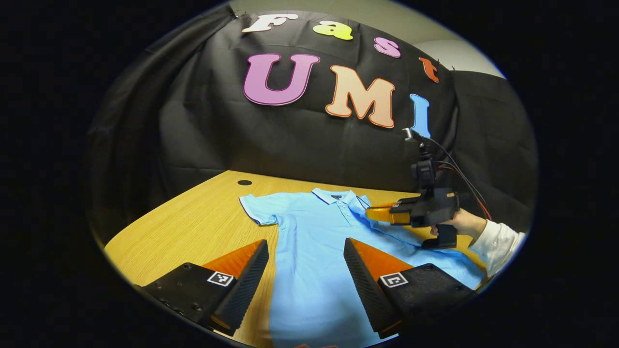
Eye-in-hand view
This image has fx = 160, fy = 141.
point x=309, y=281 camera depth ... 17.3 cm
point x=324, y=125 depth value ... 58.9 cm
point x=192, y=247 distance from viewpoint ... 17.8 cm
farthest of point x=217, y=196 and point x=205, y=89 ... point x=205, y=89
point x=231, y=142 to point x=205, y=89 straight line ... 35.0 cm
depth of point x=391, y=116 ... 58.0 cm
